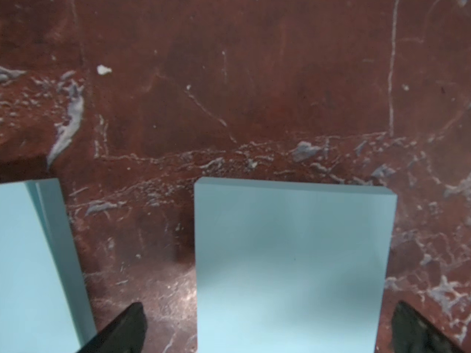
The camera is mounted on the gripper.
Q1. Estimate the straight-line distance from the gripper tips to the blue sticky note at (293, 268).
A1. 18 millimetres

